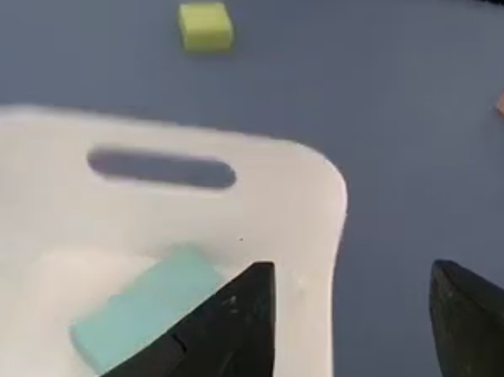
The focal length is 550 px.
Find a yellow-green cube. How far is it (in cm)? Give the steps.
Location: (206, 27)
Endpoints: (179, 26), (233, 26)
Apparent size = 233 − 179 = 54 px
Actual size ≈ 3.4 cm
Distance = focal length × actual size ÷ apparent size = 550 × 3.4 ÷ 54 = 34.6 cm
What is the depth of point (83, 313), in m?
0.232
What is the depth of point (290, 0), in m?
0.403
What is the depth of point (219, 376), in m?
0.064
